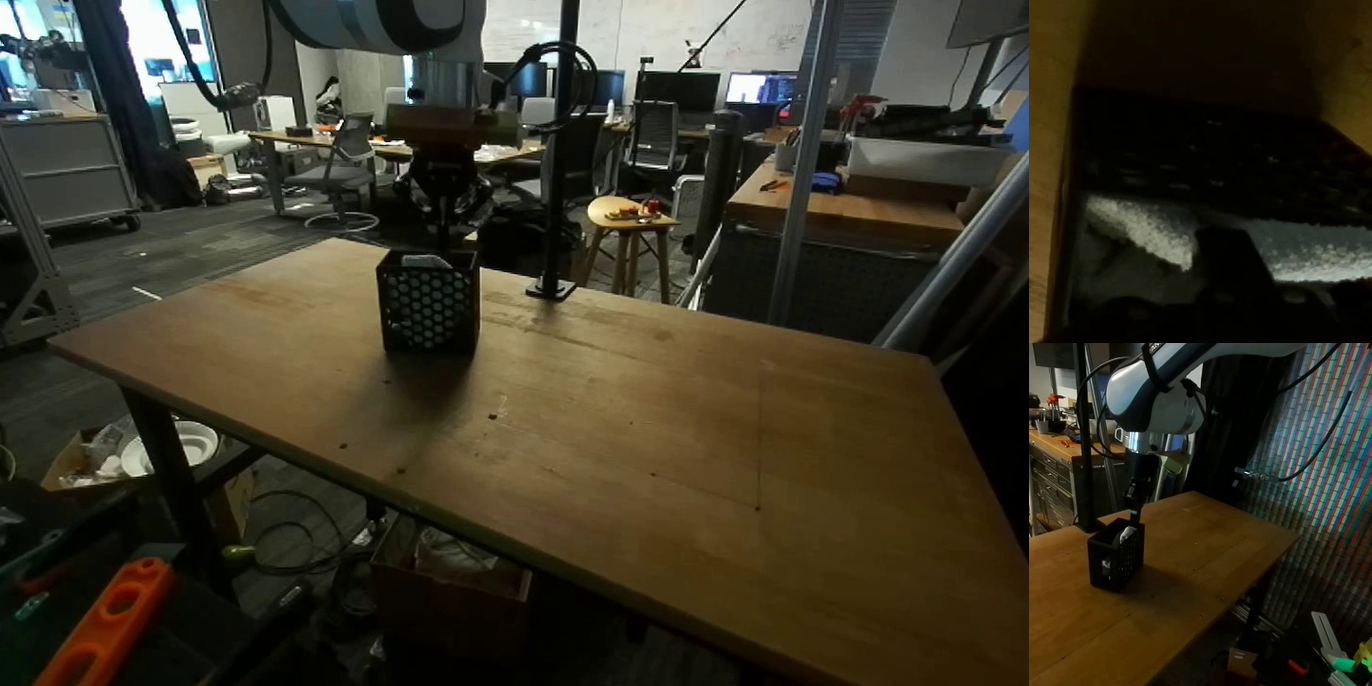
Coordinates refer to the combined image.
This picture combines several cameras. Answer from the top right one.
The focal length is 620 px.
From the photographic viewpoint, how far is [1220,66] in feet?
1.046

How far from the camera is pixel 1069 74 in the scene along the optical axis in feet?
1.001

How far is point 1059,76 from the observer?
30.5 centimetres

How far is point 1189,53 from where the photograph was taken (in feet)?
1.027

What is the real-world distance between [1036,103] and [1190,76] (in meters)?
0.080

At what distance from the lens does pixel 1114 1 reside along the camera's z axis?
0.297m

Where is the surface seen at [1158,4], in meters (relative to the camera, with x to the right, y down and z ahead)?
(-0.021, -0.081, 0.301)

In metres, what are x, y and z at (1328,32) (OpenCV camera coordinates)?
(0.062, -0.069, 0.323)

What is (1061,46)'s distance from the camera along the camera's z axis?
299mm

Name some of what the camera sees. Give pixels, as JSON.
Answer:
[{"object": "white towel", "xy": [1319, 249]}]

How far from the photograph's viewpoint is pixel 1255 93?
32.7 centimetres

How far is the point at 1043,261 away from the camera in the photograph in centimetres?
34.1
